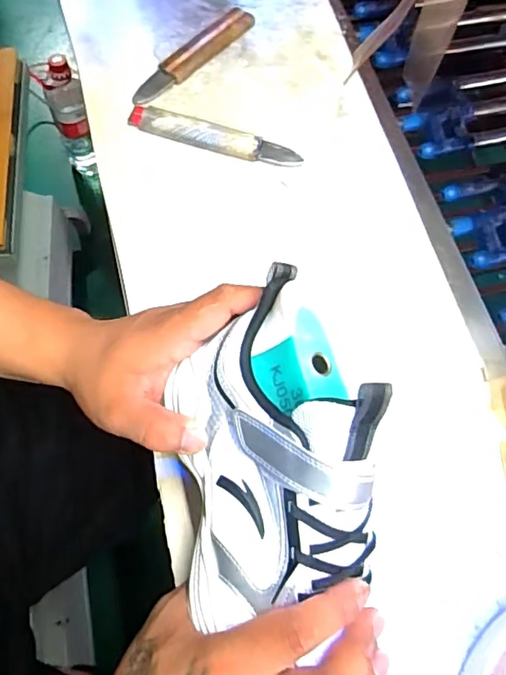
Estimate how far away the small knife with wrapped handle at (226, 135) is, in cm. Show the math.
Opposite edges: (129, 115), (303, 162)
Real size: about 16.8 cm
Size in pixels = sqrt((303 - 129)^2 + (162 - 115)^2) = 180 px
Focal length: about 530 px
Distance from the camera = focal length * real size / size in pixels = 530 * 16.8 / 180 = 49.5 cm
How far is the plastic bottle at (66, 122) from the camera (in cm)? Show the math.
Opposite edges: (53, 55), (87, 175)
Real size: about 29.8 cm
Size in pixels = sqrt((87 - 53)^2 + (175 - 55)^2) = 125 px
Distance from the camera = focal length * real size / size in pixels = 530 * 29.8 / 125 = 126.4 cm
